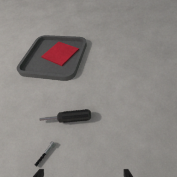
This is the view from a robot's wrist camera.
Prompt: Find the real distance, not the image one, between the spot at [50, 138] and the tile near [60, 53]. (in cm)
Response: Best guess: 21.6 centimeters.

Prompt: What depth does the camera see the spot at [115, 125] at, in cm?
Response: Somewhere near 27.0 centimeters.

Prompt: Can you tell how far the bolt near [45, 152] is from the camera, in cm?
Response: That's 24.8 centimeters.

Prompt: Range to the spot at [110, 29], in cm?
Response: I'd say 45.2 centimeters.

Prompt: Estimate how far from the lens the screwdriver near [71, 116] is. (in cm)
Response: Depth: 27.0 centimeters.

